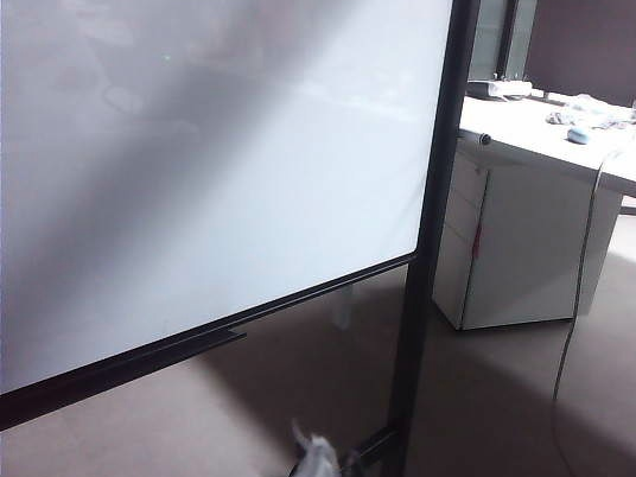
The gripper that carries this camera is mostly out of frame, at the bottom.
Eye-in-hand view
the whiteboard located at (217, 132) depth along approach from the gripper tips: 407 mm
the whiteboard located at (217, 132) offset from gripper (L/R): left by 147 mm
